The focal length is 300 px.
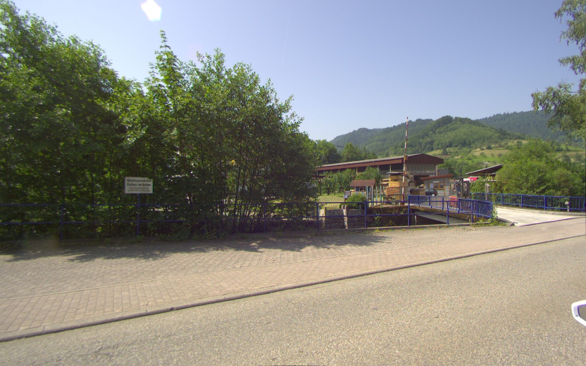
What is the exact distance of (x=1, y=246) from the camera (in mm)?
8009

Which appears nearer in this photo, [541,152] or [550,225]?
[550,225]

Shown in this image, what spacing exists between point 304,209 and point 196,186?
414 centimetres

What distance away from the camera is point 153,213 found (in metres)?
9.51

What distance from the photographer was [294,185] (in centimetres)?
1165

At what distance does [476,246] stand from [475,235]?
8.83ft

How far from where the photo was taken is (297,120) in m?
10.4

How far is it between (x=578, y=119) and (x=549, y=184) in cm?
1226

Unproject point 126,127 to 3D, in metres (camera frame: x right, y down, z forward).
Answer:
(-5.01, -1.66, 8.92)

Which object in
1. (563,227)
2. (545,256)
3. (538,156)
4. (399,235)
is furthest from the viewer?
(538,156)

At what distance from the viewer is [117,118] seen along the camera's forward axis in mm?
9192

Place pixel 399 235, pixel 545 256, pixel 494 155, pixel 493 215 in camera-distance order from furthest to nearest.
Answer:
pixel 494 155
pixel 493 215
pixel 399 235
pixel 545 256

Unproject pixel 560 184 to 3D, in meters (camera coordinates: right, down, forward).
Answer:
(29.33, -0.08, 33.17)

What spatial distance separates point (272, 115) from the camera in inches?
383

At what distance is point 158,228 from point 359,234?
685 cm

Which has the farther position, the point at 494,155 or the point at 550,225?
the point at 494,155

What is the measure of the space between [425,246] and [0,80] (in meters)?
11.3

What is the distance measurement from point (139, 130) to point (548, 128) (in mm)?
26626

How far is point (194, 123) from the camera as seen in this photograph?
27.9ft

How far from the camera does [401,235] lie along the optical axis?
992 centimetres

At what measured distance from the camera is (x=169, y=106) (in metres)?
8.71

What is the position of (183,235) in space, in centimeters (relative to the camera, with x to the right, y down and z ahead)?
(-355, 153, 957)

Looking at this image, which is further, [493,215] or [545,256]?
[493,215]
